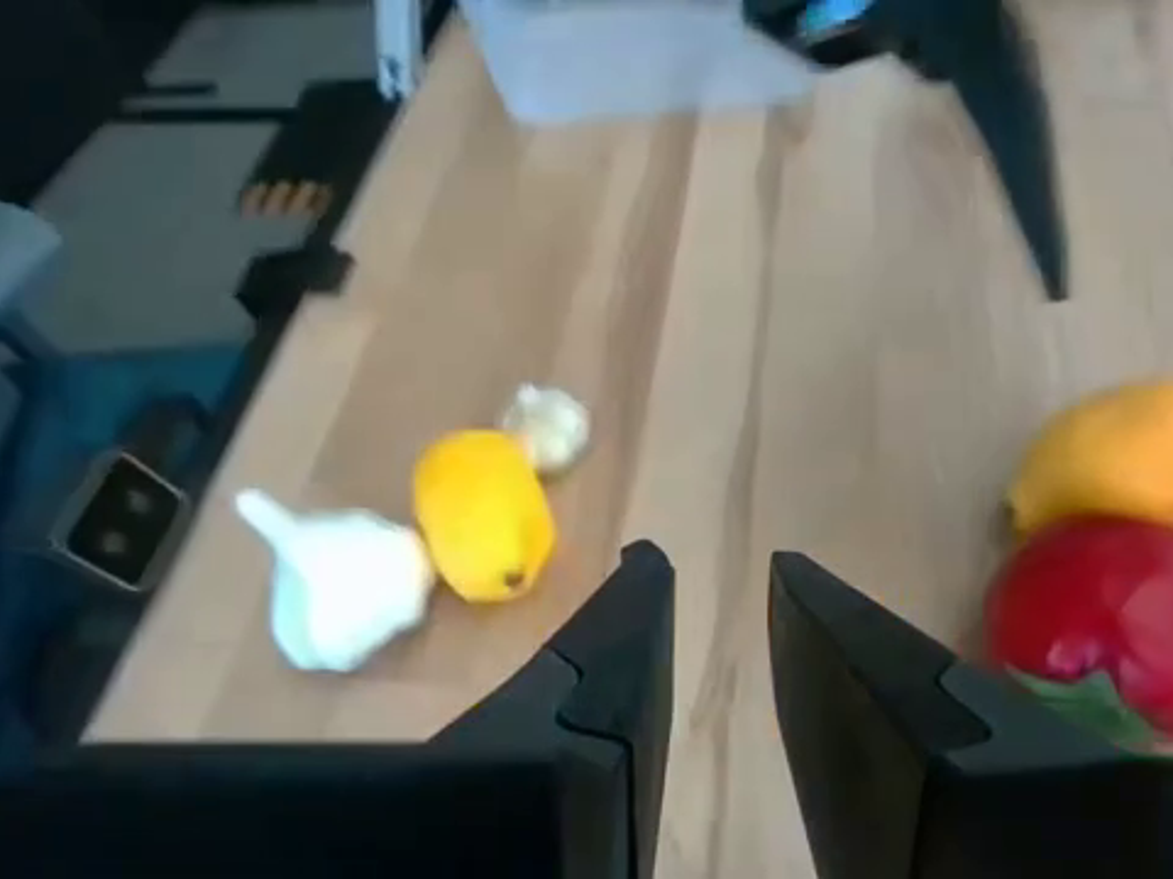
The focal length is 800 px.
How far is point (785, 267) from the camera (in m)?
0.37
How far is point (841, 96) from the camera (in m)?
0.44
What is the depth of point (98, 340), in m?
1.71
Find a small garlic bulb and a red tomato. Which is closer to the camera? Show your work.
Small garlic bulb: pixel (543, 423), depth ≈ 30.9 cm
Red tomato: pixel (1120, 606), depth ≈ 20.6 cm
Depths: 20.6 < 30.9
Closer: red tomato
